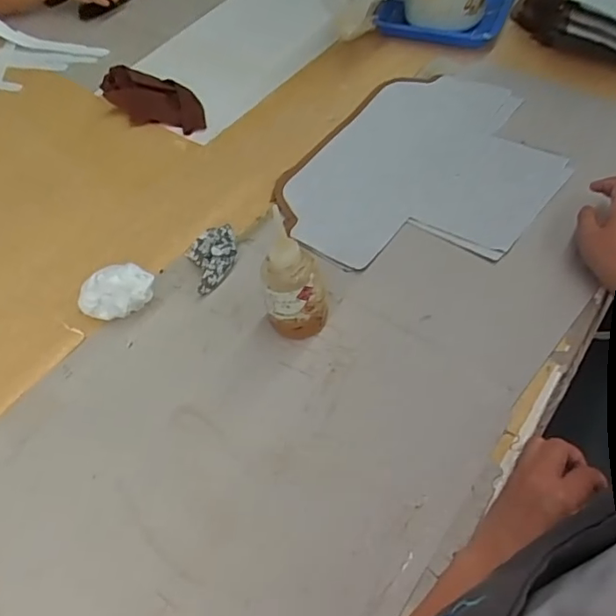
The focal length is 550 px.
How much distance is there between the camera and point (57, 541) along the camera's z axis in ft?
1.61

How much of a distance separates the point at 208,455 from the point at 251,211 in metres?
0.33

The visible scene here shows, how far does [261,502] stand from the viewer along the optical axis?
49.9 centimetres

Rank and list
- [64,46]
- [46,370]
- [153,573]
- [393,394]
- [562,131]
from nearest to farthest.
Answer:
[153,573]
[393,394]
[46,370]
[562,131]
[64,46]

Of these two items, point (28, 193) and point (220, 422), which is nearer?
point (220, 422)

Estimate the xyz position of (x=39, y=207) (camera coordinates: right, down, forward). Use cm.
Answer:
(-36.8, -13.8, 74.6)

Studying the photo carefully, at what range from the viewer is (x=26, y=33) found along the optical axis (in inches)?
39.70

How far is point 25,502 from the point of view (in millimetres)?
516

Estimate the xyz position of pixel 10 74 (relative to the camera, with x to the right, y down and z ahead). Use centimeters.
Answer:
(-51.5, -40.5, 94.5)

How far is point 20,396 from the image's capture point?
58.6 centimetres

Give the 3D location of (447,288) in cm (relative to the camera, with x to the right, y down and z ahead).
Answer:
(15.6, -2.2, 60.6)

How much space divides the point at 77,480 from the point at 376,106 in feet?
2.03

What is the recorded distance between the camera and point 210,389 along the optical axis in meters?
0.57

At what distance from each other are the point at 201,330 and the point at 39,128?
48.3 centimetres

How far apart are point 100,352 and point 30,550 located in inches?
8.13

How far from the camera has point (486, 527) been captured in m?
0.43

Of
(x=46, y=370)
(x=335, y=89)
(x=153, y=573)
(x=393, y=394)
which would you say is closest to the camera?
(x=153, y=573)

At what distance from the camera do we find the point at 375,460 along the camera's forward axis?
50.7cm

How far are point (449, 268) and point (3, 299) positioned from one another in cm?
54.4

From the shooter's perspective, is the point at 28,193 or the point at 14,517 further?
the point at 28,193

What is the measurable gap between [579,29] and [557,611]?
810 millimetres

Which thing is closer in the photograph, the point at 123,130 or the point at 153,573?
the point at 153,573

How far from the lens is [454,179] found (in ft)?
2.30
